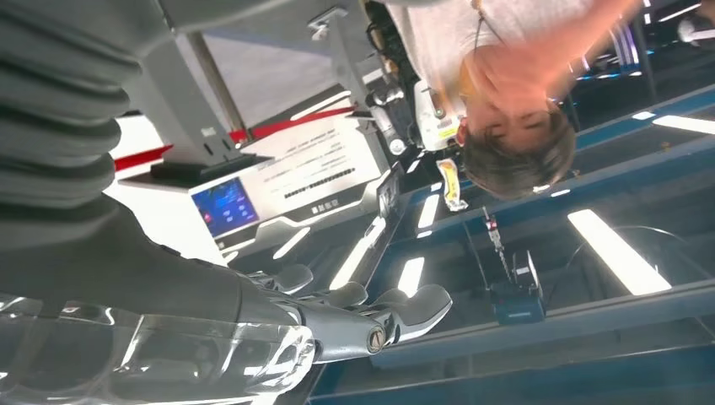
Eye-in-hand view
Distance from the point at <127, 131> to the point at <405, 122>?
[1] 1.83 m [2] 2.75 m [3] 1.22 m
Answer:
2
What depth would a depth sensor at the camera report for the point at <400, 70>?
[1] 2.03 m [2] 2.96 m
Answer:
1
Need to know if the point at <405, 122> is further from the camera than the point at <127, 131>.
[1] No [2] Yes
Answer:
1
